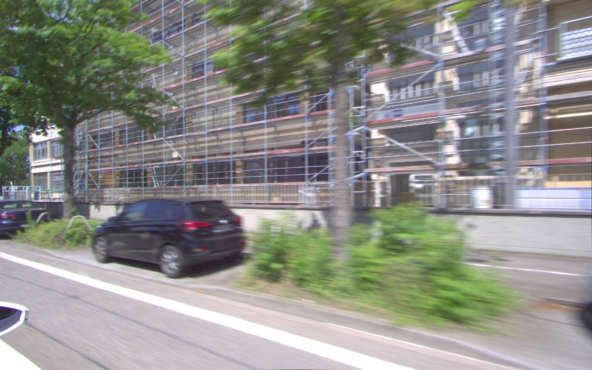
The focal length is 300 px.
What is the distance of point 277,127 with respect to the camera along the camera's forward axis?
2126cm

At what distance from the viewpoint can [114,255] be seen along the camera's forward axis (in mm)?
6799

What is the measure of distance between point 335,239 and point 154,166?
2712 centimetres

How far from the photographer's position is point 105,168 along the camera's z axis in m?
30.9

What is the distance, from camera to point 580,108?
35.1 ft

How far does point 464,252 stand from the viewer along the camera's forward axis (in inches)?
283

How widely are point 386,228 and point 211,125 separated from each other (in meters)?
23.2

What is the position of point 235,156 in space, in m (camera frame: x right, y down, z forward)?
(-4.28, -2.32, 21.37)

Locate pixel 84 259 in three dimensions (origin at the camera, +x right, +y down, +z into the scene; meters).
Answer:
(-5.16, 1.61, 7.38)

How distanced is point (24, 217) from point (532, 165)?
18.3 metres

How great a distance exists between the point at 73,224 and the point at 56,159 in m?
40.5

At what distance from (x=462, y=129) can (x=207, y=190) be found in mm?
19026

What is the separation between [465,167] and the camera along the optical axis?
11.2m

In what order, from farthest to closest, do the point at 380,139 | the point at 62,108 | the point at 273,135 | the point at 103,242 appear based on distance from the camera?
the point at 273,135
the point at 380,139
the point at 62,108
the point at 103,242

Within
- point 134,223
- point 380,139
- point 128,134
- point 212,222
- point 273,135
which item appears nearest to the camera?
point 212,222

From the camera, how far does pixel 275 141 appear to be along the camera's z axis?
20.9m

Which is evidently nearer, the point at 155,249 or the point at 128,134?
the point at 155,249

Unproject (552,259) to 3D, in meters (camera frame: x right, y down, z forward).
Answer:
(5.34, 1.39, 6.32)

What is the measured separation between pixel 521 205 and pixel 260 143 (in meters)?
16.7

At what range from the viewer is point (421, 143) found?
13.3m

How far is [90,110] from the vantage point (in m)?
10.0

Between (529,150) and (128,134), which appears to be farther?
(128,134)

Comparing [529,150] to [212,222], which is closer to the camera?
[212,222]
